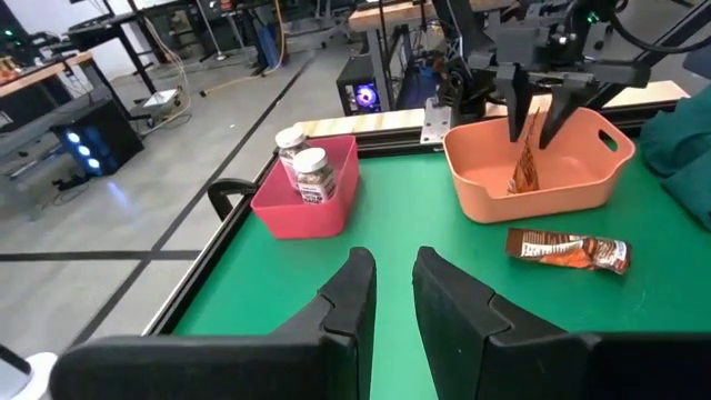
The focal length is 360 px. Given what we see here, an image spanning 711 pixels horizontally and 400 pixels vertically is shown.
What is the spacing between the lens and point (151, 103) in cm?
407.8

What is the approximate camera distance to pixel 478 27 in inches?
20.66

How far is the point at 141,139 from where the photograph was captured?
3.775 meters

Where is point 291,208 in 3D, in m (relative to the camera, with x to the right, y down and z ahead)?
(-0.092, 0.007, 0.492)

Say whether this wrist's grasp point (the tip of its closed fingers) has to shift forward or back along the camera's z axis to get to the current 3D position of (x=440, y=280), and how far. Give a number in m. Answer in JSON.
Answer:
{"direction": "back", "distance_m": 0.029}

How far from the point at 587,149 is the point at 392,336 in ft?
1.229

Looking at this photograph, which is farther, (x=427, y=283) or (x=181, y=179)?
(x=181, y=179)

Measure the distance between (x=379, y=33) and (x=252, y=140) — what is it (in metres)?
1.594

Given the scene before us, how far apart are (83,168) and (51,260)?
1.229m

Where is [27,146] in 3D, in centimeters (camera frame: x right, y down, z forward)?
(-287.3, -49.4, 308.5)

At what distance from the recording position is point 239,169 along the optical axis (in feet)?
9.001

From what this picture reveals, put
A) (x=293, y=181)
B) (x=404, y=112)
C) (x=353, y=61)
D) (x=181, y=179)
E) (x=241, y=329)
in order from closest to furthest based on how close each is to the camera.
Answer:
(x=241, y=329), (x=293, y=181), (x=404, y=112), (x=353, y=61), (x=181, y=179)

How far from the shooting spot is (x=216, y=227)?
2184mm

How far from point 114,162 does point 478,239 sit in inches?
144.62

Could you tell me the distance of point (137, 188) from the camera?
9.457 ft

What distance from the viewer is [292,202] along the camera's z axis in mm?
601

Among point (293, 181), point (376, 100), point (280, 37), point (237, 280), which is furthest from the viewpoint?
point (280, 37)

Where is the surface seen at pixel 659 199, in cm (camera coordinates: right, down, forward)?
(37.2, -0.5, 44.1)

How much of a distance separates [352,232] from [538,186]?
0.265m

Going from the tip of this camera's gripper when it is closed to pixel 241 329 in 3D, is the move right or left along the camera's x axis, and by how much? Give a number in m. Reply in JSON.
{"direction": "left", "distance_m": 0.151}

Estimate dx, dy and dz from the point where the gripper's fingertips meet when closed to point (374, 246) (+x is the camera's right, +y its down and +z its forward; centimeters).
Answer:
(1.2, 4.0, 38.3)

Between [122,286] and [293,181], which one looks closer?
[293,181]

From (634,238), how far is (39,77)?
13.405ft

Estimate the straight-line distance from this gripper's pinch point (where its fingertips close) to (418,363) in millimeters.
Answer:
281

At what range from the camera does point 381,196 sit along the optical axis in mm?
580

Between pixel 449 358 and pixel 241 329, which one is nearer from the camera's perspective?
pixel 449 358

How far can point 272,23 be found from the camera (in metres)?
4.705
